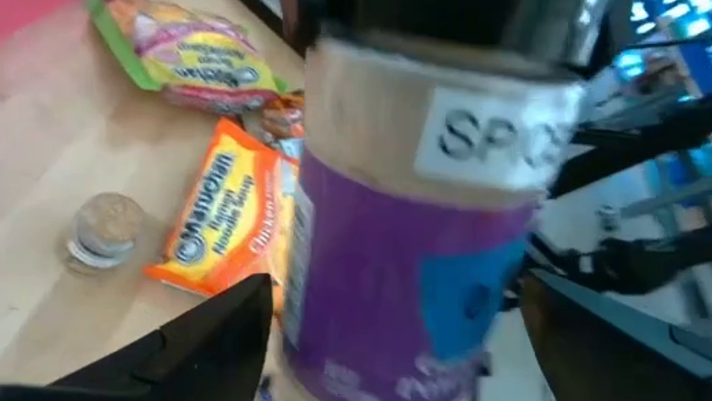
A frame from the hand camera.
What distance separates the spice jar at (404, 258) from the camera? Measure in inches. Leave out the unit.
2.8
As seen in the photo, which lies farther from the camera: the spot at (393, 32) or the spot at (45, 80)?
spot at (45, 80)
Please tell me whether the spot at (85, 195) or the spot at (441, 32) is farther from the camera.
spot at (85, 195)
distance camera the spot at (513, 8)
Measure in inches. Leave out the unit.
2.3
